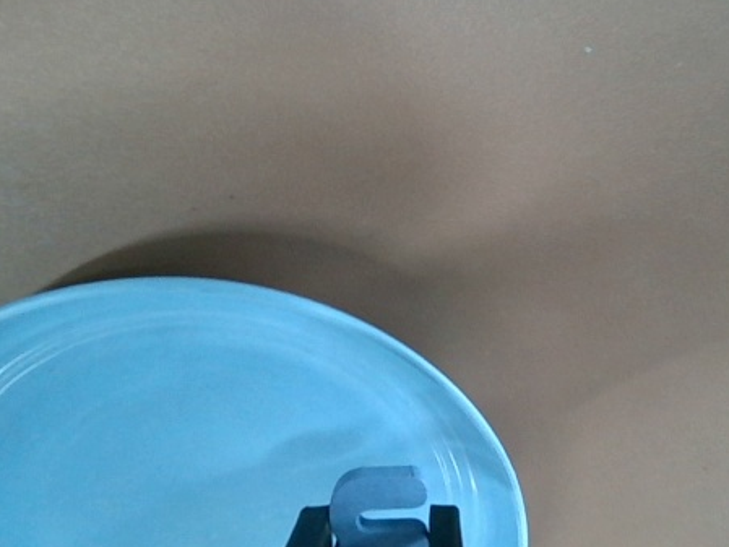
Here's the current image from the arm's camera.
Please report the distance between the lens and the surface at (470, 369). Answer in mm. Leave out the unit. 193
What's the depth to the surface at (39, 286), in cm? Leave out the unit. 17.8
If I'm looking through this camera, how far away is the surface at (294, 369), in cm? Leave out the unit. 18.1
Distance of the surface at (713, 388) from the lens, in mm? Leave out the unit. 199
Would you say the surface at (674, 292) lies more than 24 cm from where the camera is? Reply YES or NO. NO.
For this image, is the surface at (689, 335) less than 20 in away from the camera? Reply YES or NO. YES.
